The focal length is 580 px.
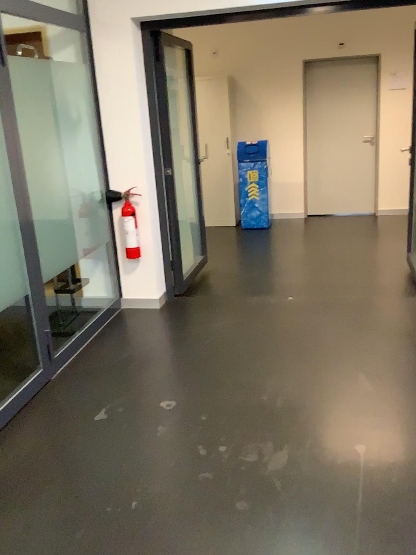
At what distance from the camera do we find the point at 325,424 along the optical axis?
2.69 meters

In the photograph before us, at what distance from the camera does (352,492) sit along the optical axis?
221cm

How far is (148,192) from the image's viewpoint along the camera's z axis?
4198 millimetres

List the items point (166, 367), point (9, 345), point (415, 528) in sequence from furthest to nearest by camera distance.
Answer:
point (9, 345)
point (166, 367)
point (415, 528)

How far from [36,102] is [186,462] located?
2.64 m

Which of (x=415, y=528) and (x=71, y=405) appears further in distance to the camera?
(x=71, y=405)

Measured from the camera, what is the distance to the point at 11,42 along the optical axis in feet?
12.4

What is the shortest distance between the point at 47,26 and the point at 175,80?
3.82 ft

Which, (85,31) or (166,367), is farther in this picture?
(85,31)

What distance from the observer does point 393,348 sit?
135 inches

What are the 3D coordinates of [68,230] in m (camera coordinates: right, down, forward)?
(-1.05, -0.35, 4.37)

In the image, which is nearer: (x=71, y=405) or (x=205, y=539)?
(x=205, y=539)

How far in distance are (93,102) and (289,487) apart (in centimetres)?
294

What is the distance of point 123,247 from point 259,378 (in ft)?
5.50

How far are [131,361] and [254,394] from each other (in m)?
0.88

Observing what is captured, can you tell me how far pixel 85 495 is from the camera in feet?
7.59

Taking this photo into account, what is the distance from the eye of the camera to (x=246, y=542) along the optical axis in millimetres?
2008

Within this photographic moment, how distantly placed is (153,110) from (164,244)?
0.99 m

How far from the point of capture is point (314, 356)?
11.1 ft

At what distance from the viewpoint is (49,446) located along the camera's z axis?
268 cm

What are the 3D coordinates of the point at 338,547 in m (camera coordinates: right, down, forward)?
(0.44, 0.90, 1.95)

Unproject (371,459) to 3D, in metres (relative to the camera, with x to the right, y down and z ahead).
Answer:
(0.68, 0.76, 2.40)

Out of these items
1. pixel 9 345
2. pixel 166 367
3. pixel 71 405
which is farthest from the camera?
pixel 9 345
